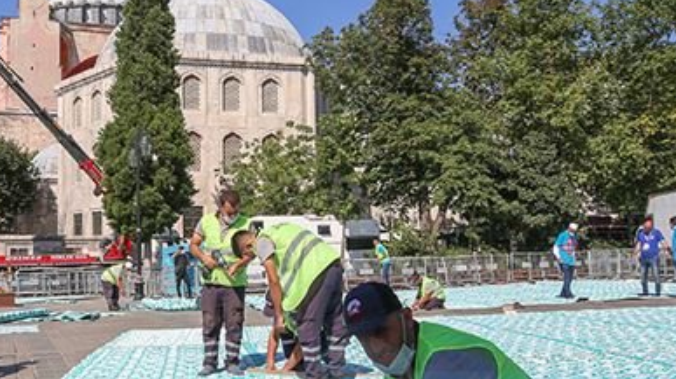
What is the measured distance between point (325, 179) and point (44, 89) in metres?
26.4

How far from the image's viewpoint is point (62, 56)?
5752 centimetres

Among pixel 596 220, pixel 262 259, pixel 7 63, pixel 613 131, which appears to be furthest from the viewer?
pixel 7 63

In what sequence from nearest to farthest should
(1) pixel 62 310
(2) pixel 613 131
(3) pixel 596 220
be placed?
(1) pixel 62 310, (2) pixel 613 131, (3) pixel 596 220

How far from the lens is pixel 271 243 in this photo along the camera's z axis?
642 centimetres

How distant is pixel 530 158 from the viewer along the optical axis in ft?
109

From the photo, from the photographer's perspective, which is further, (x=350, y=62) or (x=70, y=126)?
(x=70, y=126)

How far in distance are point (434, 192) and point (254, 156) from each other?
40.3 ft

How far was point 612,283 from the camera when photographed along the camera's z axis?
2445cm

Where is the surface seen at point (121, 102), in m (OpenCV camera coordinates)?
(-9.46, -3.81, 37.45)

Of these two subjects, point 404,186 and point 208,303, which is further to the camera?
point 404,186

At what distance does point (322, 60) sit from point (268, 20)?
54.7 ft

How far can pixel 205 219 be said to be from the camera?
23.2 feet

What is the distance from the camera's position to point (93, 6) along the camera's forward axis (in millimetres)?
62484

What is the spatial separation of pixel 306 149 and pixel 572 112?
12.5 metres

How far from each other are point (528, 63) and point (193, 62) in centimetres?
1959

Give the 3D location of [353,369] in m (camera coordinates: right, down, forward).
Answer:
(0.12, 1.52, 7.38)

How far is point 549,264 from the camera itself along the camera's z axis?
28502 mm

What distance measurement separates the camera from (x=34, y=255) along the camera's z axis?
113 feet

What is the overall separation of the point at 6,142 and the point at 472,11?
81.5 feet

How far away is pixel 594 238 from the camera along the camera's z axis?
130ft

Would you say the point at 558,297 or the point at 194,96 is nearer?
the point at 558,297

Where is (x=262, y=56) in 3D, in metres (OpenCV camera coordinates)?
(-4.23, -7.34, 48.43)
